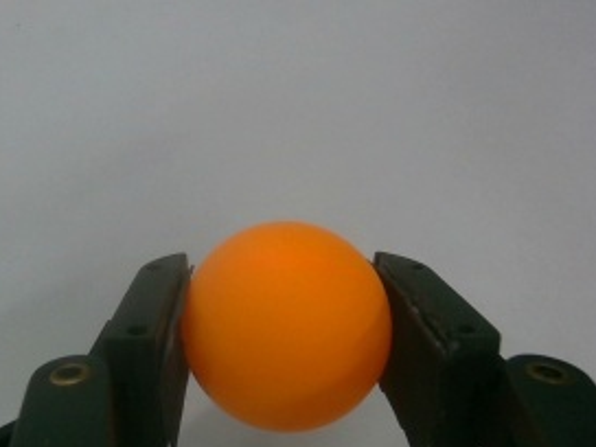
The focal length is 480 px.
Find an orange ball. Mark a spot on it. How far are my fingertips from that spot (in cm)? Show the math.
Where the fingertips would meet: pixel (275, 294), depth ≈ 11.4 cm
Orange ball: pixel (288, 323), depth ≈ 6.9 cm
Ahead = object depth - fingertip depth = 6.9 - 11.4 = -4.5 cm
Right of the fingertips ≈ -0.2 cm
Down from the fingertips ≈ 0.1 cm
Total distance = sqrt(ahead^2 + right^2 + down^2) = sqrt((-4.5)^2 + (-0.2)^2 + 0.1^2) = 4.5 cm
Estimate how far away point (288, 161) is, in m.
0.206
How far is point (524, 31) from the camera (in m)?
0.288
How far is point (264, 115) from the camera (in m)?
0.218
